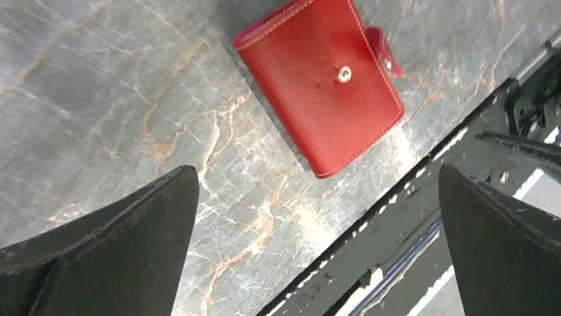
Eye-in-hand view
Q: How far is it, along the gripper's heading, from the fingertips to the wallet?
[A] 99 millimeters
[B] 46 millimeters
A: A
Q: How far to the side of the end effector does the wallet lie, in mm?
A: right: 1 millimeter
